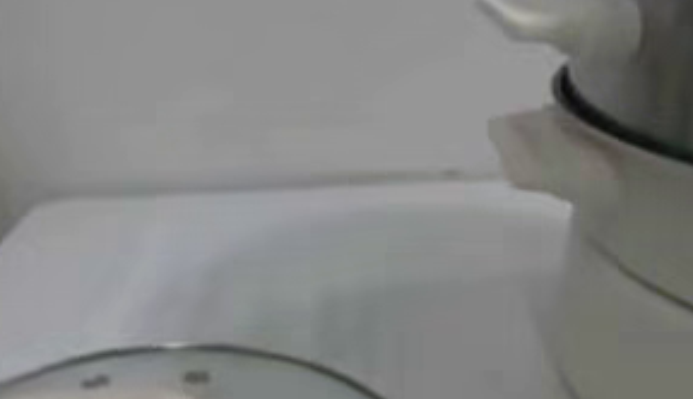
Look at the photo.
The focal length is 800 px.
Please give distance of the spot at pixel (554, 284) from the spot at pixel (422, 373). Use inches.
5.1 in
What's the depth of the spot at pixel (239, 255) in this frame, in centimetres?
56.5 cm
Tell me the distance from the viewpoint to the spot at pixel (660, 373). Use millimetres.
309 mm
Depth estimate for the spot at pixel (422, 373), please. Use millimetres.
419 mm
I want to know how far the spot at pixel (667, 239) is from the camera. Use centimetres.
29.1 cm
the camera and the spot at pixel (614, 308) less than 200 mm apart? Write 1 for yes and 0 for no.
0
